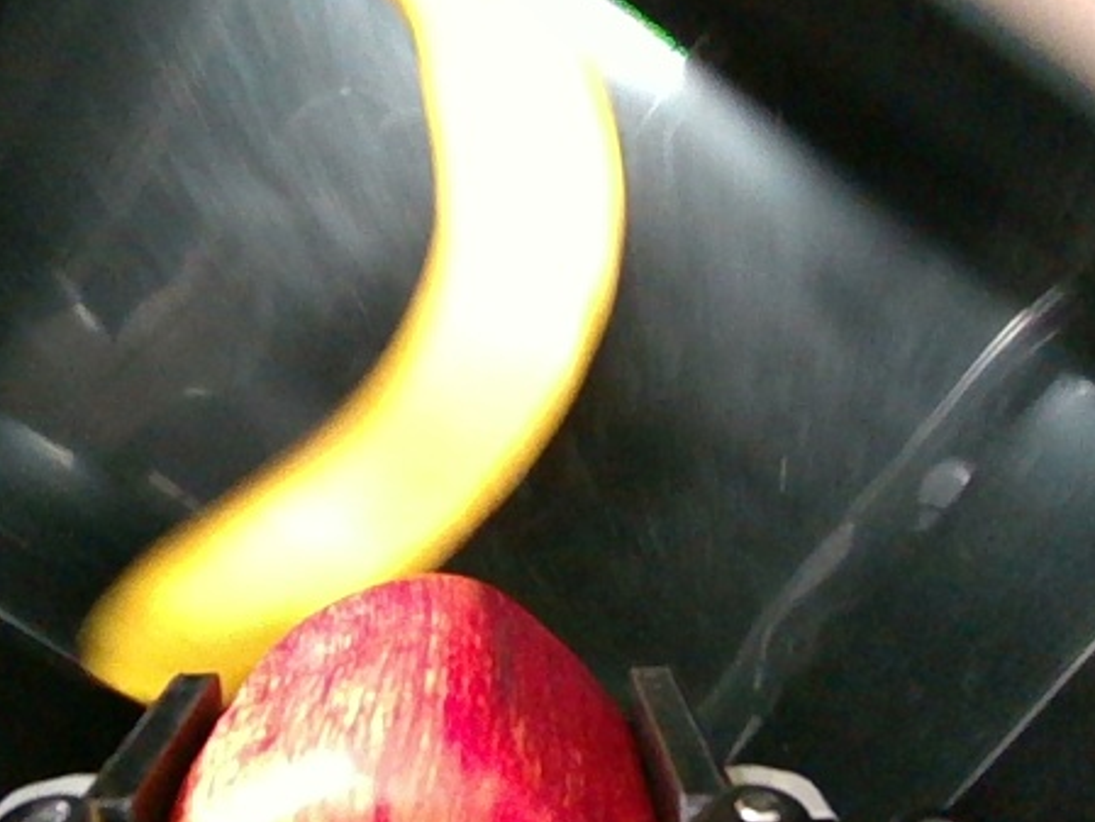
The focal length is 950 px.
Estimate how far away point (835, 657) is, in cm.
24.2
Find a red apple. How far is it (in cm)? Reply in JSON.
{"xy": [410, 767], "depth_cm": 11.0}
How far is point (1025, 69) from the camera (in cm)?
20.5
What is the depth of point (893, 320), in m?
0.223
